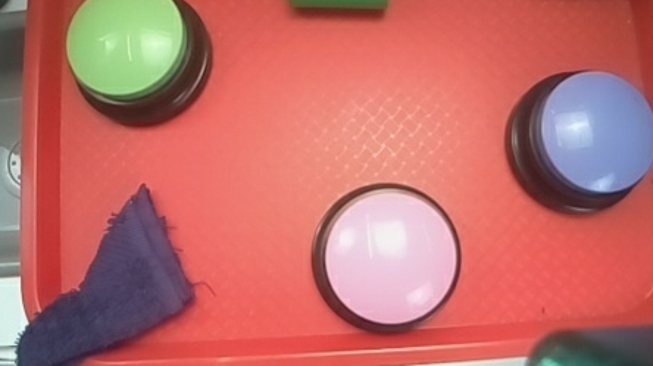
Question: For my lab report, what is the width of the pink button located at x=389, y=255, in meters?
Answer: It measures about 0.083 meters.

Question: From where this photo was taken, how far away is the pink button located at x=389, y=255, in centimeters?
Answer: The depth is 26.8 centimeters.

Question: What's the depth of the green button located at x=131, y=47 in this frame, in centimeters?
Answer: It's 27.4 centimeters away.

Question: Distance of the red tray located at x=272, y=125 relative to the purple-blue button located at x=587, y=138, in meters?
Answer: Estimated: 0.187 meters.

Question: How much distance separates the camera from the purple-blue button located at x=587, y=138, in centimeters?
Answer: It's roughly 27.4 centimeters from the lens.

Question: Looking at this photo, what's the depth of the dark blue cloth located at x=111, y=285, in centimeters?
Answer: It's about 28.3 centimeters away.

